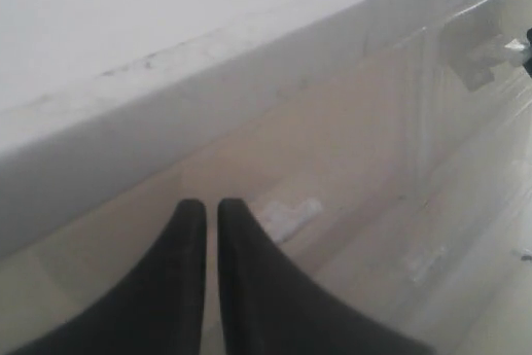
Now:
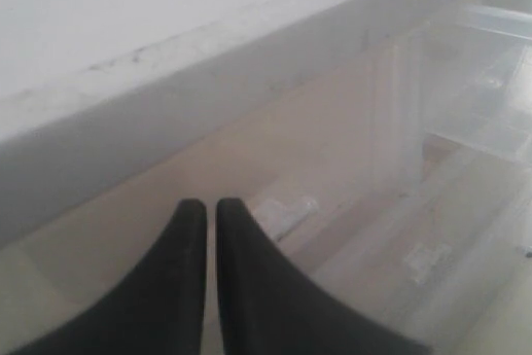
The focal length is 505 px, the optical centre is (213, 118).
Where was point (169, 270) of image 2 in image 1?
on the gripper
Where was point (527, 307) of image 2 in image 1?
[525, 309]
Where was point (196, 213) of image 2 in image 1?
on the gripper
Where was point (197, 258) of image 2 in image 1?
on the gripper
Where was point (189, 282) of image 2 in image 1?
on the gripper
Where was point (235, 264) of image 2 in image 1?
on the gripper
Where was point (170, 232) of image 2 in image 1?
on the gripper
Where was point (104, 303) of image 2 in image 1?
on the gripper
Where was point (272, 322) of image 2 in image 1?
on the gripper
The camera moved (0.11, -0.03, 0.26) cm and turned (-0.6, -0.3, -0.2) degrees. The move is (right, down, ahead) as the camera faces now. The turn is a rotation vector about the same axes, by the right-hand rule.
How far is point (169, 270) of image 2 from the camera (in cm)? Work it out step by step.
Same point in image 1: it moves with the camera, so can't triangulate
Depth ≈ 8.2 cm
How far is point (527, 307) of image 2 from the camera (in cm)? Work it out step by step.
Same point in image 1: (525, 309)
Lens distortion: small
Without the rotation = (525, 309) rotated by (0.6, 0.3, 0.2) degrees = (527, 305)
Parallax in y = 305 − 307 = -2 px, too small to triangulate
Depth ≈ 31.2 cm
